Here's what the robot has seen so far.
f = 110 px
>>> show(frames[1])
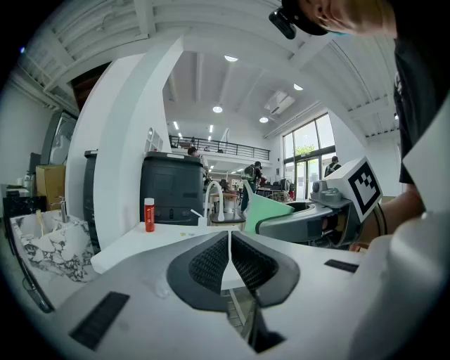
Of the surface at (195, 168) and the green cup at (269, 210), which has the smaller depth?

The green cup at (269, 210).

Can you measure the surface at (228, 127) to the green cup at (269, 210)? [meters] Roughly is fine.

About 6.9 m.

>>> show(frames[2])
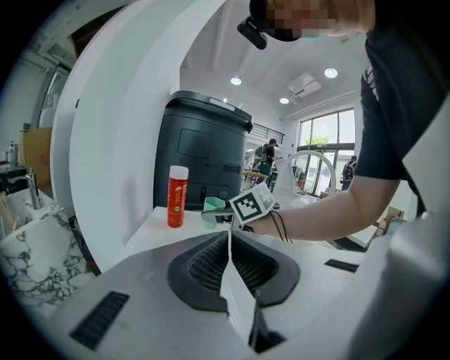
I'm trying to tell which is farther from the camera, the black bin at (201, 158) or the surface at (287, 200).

The surface at (287, 200).

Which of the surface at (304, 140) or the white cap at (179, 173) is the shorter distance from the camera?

The white cap at (179, 173).

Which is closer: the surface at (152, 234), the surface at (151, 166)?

The surface at (152, 234).

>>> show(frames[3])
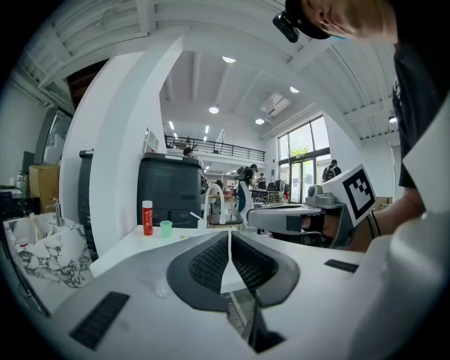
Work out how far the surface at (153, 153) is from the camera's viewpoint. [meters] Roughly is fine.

About 0.6 m.

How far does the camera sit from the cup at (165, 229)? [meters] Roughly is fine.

About 0.5 m.

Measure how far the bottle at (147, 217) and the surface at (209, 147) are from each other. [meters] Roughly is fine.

About 6.5 m.

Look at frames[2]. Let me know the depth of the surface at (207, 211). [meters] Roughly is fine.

About 0.3 m.

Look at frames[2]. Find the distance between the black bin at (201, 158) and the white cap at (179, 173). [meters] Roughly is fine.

About 0.2 m.

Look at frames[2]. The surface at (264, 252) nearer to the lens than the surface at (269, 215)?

Yes.

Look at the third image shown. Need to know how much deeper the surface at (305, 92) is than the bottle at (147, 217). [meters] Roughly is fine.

About 2.7 m.

